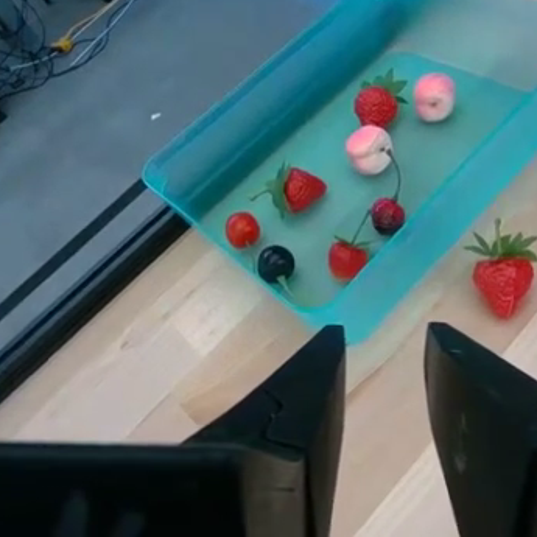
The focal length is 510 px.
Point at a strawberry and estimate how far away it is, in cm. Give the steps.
Pixel: (296, 187)
Edge pixels: (274, 178), (306, 208)
Span in pixels = √((306 − 274)² + (208 − 178)²) = 44 px
Actual span ≈ 3.0 cm
Depth = focal length × actual span ÷ span in pixels = 510 × 3.0 ÷ 44 = 34.8 cm
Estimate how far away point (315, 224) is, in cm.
35.8
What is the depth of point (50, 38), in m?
2.610
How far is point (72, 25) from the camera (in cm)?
260.1
